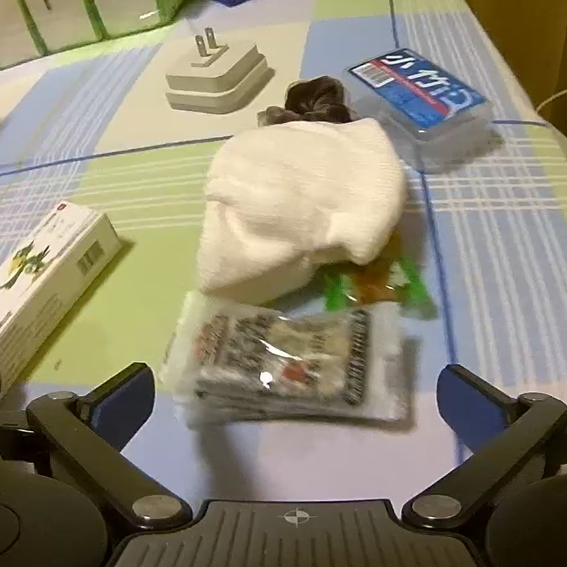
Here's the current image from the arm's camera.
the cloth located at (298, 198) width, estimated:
82 mm.
